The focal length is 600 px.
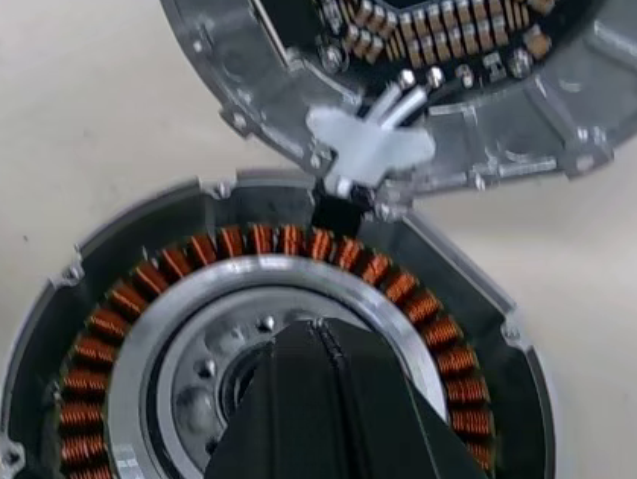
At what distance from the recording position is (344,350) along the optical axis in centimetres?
7.9

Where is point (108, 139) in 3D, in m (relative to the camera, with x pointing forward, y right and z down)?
(0.160, -0.057, -0.027)

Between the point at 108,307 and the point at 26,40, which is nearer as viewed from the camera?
the point at 108,307

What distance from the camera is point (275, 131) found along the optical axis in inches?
4.85

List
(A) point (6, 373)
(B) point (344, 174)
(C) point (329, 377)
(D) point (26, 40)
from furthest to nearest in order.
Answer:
(D) point (26, 40) → (B) point (344, 174) → (A) point (6, 373) → (C) point (329, 377)

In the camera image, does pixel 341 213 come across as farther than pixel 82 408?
Yes

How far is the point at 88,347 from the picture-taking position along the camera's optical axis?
4.18 inches

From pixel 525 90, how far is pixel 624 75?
0.050ft

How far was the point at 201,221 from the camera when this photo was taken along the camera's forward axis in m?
0.126

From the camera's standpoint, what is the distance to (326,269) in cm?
12.3

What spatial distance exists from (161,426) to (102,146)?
8.7cm

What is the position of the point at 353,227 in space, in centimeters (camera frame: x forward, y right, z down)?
(13.2, 0.7, -0.2)

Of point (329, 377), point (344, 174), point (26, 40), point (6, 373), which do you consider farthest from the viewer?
point (26, 40)

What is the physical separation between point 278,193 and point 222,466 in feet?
0.239

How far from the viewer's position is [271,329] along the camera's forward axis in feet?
0.382

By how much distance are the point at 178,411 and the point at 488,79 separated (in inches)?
3.21

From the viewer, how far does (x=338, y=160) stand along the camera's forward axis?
0.124 meters

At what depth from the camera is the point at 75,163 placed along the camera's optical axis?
15.4 cm

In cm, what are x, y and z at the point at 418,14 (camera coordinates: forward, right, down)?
(11.0, 1.7, -3.9)

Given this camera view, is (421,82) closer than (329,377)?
No

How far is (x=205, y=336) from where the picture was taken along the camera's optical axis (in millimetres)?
112

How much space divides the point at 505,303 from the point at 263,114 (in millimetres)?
60
